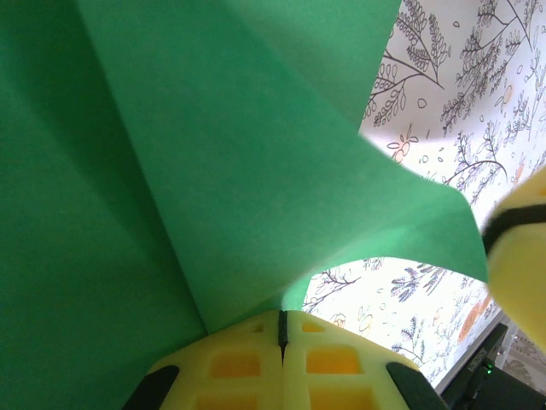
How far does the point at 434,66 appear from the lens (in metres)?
0.107

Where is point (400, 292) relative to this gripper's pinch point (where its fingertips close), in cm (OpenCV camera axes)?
(5.6, 0.6, 5.9)

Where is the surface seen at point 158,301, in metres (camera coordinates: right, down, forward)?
(-0.023, 0.019, 0.065)

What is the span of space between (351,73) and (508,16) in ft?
0.334

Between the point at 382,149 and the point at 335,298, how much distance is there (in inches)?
2.05

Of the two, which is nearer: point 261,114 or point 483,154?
point 261,114

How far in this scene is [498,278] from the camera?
62 millimetres

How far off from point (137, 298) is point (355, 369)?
4.5cm

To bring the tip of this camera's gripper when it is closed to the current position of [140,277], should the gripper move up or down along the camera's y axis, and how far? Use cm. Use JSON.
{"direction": "up", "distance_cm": 2.1}

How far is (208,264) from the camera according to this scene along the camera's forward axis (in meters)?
0.070

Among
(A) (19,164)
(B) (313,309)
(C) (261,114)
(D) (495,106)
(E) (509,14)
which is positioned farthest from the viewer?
(D) (495,106)

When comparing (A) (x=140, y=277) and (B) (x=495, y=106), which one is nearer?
(A) (x=140, y=277)

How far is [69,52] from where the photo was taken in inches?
1.70

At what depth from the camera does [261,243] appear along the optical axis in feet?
0.254

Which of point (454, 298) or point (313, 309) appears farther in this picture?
point (454, 298)

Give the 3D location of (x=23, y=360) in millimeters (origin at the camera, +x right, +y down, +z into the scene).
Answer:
(-40, 25, 52)

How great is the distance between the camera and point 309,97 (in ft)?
0.241

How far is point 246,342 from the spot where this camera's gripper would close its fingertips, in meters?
0.024

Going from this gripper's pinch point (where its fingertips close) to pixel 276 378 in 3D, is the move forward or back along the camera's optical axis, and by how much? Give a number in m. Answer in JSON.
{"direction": "back", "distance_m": 0.034}

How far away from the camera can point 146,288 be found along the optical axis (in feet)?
0.205

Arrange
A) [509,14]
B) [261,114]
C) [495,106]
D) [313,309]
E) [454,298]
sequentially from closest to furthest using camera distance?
[261,114] < [313,309] < [509,14] < [495,106] < [454,298]

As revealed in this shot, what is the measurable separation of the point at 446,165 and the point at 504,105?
0.059m

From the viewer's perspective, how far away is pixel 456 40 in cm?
11.1

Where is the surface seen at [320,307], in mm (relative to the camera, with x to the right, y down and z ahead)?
(15, 34, 109)

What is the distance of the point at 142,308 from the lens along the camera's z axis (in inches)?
2.50

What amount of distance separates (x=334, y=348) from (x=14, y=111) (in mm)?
68

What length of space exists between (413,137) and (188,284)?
3.47 inches
